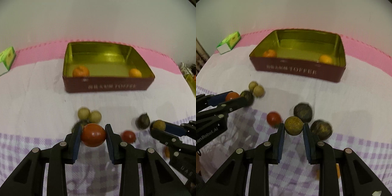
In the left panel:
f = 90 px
the pink mat at 39,51 distance to camera: 11.7 inches.
the maroon toffee tin at 107,86 z-depth: 8.2 inches.
distance the red tomato at 93,135 to the maroon toffee tin at 107,86: 5.2 inches.
